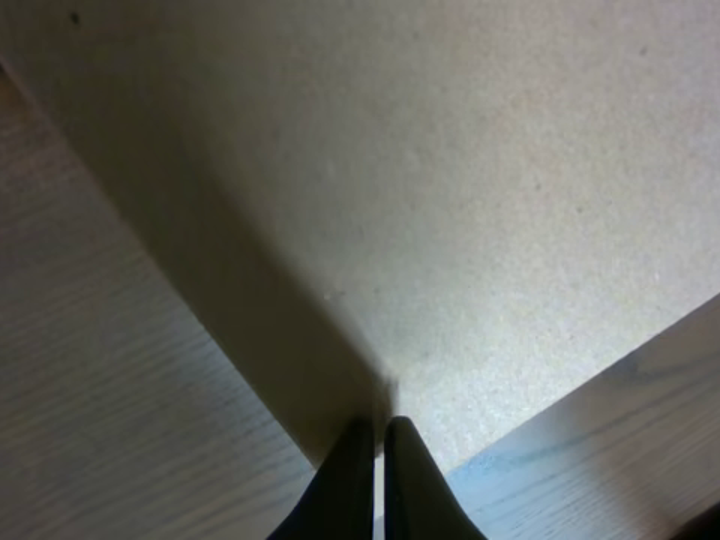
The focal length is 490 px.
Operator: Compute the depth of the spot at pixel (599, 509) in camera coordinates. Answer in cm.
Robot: 29.0
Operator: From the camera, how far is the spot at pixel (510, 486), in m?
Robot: 0.262
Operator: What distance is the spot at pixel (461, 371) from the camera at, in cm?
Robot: 12.6
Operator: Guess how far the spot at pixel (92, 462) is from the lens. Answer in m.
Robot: 0.194
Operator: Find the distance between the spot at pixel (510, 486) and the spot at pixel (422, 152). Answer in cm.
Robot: 21.4
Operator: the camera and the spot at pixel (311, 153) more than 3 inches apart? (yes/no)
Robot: yes
